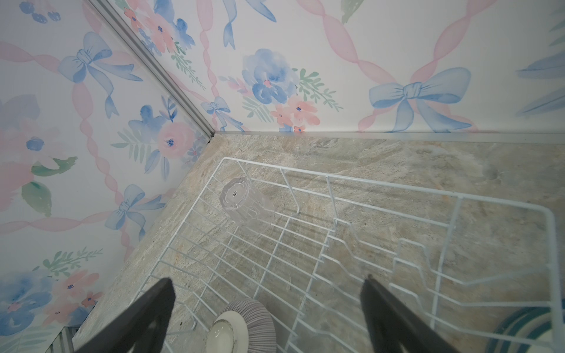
From the fingertips, the distance to the rack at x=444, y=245 comes to 0.28 m.
